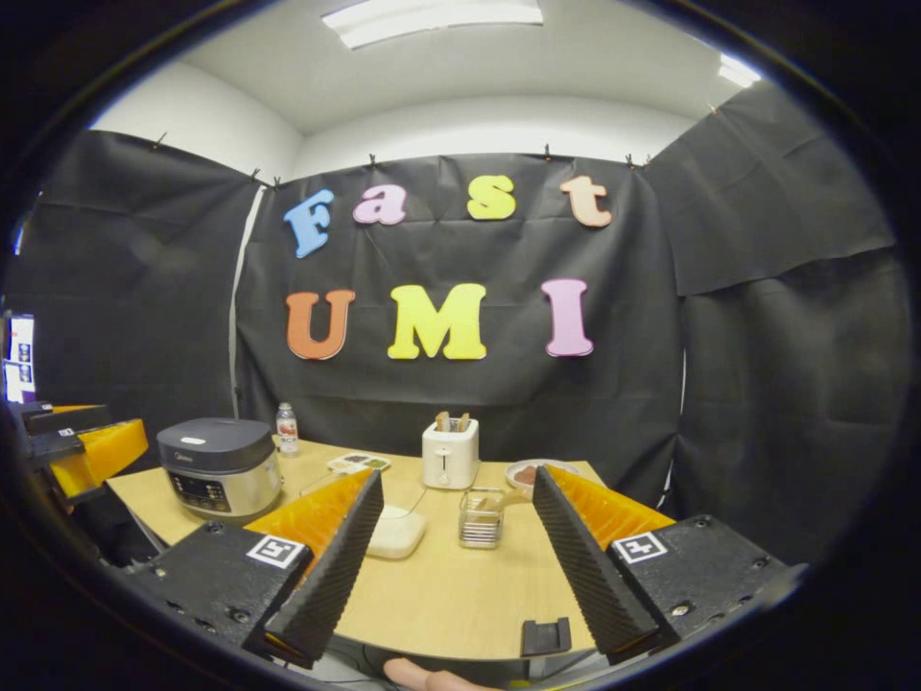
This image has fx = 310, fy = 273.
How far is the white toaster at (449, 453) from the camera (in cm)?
74.2
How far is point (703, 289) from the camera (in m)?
0.79
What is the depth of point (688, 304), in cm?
87.1
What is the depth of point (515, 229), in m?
1.09
